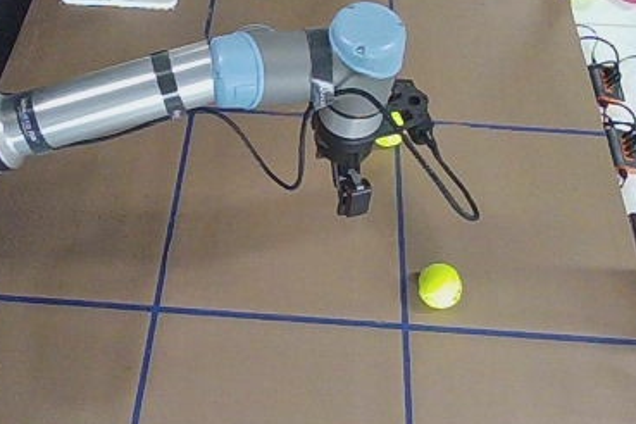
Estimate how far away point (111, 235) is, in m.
1.096
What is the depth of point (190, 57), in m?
0.739
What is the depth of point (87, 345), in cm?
98.8
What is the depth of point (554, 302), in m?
1.031
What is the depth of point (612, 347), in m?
0.985
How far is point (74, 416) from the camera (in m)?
0.931
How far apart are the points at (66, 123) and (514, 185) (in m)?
0.803
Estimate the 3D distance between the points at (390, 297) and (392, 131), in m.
0.406
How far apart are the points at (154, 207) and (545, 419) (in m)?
0.700
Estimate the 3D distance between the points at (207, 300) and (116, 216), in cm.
22.9
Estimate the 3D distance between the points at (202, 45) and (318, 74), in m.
0.190
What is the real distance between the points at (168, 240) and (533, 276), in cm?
61.5
